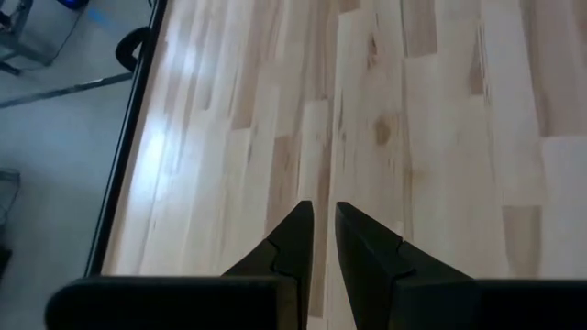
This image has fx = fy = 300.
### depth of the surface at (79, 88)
Around 257.9 cm.

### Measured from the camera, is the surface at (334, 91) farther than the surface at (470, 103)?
yes

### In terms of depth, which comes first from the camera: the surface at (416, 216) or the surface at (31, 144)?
The surface at (416, 216) is closest.

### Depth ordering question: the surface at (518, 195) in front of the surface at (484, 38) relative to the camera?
yes

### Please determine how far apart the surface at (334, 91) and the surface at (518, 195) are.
Roughly 25.4 cm.

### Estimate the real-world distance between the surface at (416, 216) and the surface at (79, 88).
I'd say 312.2 cm.

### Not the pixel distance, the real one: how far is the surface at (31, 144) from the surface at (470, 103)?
roughly 340.7 cm

